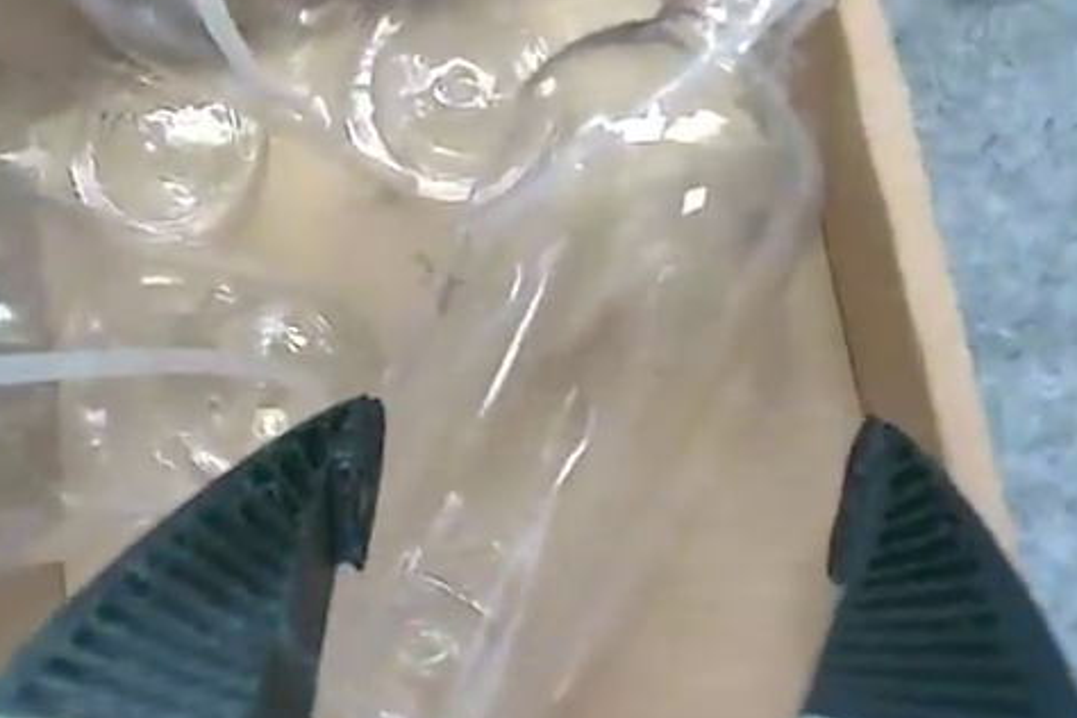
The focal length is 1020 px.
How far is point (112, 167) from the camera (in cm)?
19.4
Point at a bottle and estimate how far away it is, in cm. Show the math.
Position in the image: (489, 544)
Endpoints: (454, 273), (714, 403)
Size in pixels = √((714 - 454)² + (403 - 273)²) = 291 px
Physical size ≈ 4.8 cm
Depth = focal length × physical size / size in pixels = 1020 × 4.8 / 291 = 16.8 cm
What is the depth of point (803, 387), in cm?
15.9
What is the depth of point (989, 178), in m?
0.158
